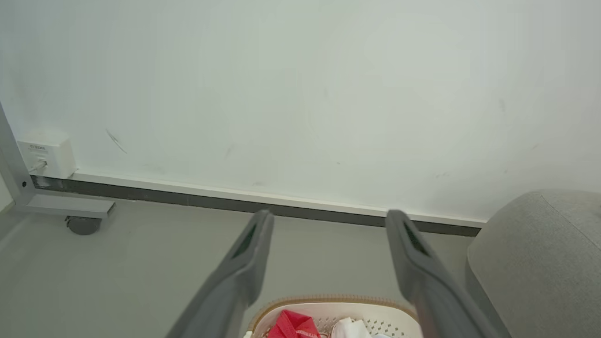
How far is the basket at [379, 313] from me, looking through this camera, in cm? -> roughly 46.3 centimeters
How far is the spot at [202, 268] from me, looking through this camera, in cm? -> roughly 63.7 centimeters
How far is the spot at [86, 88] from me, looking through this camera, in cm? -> roughly 65.1 centimeters
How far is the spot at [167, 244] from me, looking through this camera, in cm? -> roughly 68.1 centimeters
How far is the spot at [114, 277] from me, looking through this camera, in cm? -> roughly 58.4 centimeters
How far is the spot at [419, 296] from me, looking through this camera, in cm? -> roughly 7.2 centimeters
